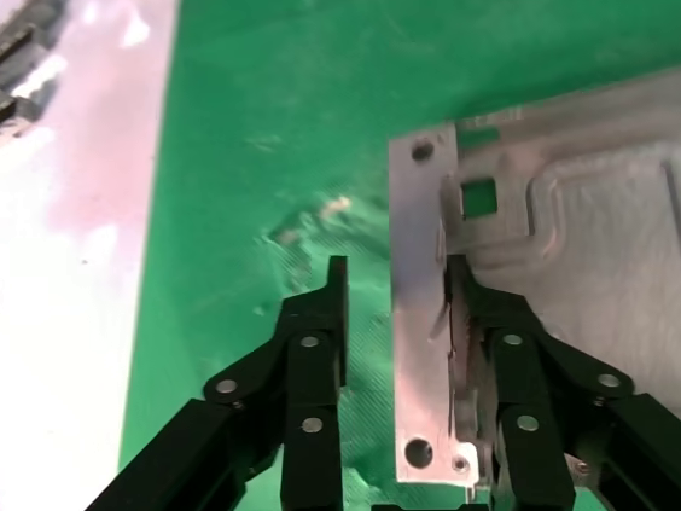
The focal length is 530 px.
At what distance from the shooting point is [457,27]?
219 mm

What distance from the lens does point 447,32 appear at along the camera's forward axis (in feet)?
0.726

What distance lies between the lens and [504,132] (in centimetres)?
19.1

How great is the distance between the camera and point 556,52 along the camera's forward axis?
0.639 ft

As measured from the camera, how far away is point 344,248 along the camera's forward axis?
0.219 meters

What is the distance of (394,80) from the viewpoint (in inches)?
9.02

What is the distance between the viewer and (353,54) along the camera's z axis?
24.4cm

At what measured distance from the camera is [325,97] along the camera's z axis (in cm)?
24.6

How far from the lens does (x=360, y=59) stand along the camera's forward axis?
9.49 inches
